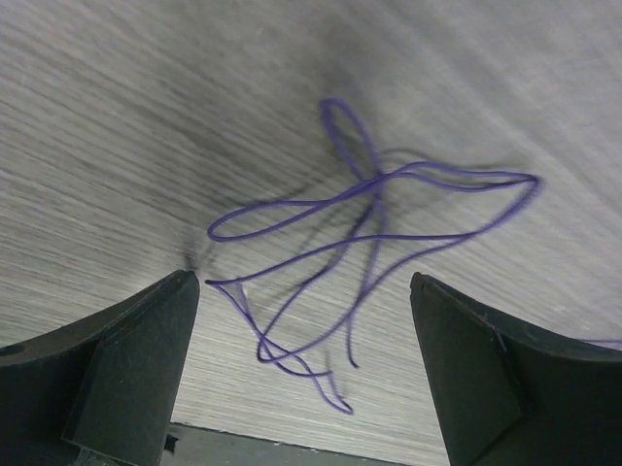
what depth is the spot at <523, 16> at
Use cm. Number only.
11.4

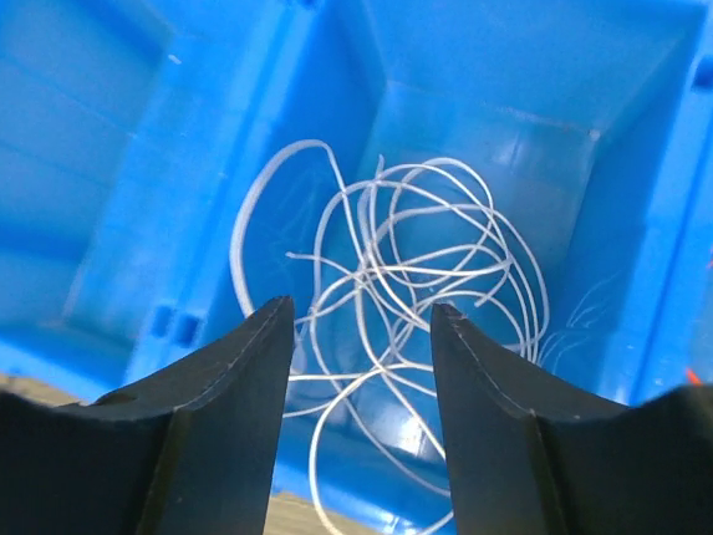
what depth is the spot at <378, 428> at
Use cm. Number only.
26.4

